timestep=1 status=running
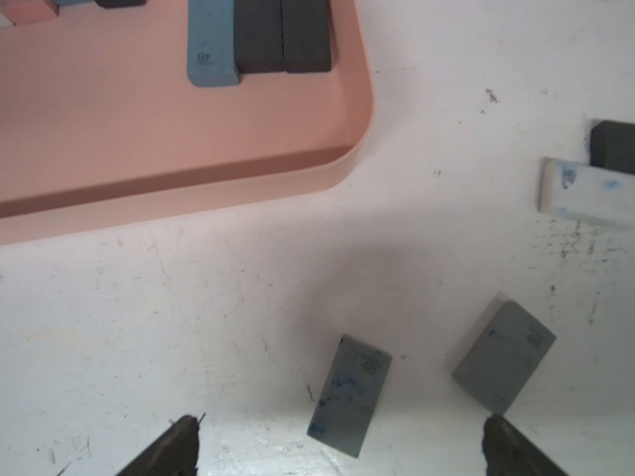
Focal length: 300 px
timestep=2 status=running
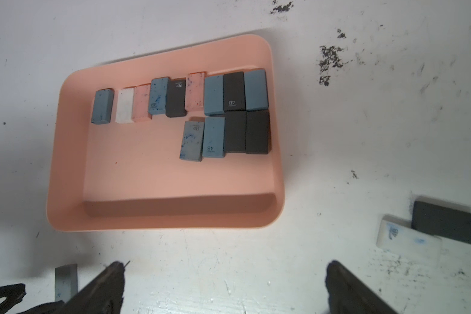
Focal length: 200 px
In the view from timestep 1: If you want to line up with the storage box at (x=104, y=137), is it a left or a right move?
left
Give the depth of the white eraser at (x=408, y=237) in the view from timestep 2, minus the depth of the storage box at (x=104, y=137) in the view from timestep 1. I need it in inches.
1.0
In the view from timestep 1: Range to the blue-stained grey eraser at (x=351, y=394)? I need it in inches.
5.3
